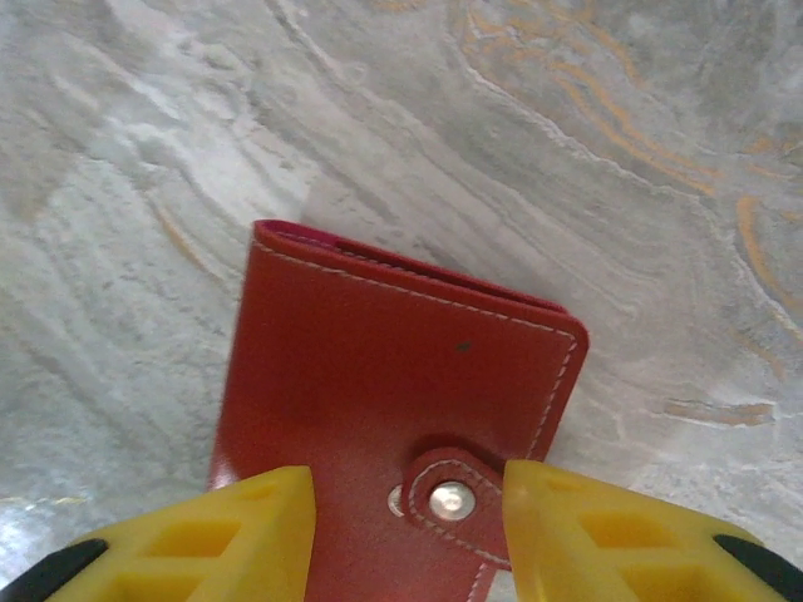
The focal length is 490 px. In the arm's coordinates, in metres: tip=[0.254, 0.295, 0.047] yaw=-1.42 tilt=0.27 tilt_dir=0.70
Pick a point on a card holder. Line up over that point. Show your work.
Card holder: at (375, 364)
Where the gripper would land: (415, 459)
Error right in the image ~ -0.008 m
Error up in the image ~ 0.020 m
Image right, in the arm's axes = (cos(yaw), sin(yaw)) = (cos(-1.42), sin(-1.42)) = (0.150, -0.989)
Image up, in the arm's axes = (-sin(yaw), cos(yaw)) = (0.989, 0.150)
Move = error right * image right + error up * image up = -0.008 * (0.150, -0.989) + 0.020 * (0.989, 0.150) = (0.019, 0.011) m
New position = tip + move = (0.254, 0.295) + (0.019, 0.011) = (0.273, 0.306) m
Length of the move = sqrt(0.019**2 + 0.011**2) = 0.022 m
Lined up to begin with (within 0.02 m)? 0.022 >= 0.02, so no
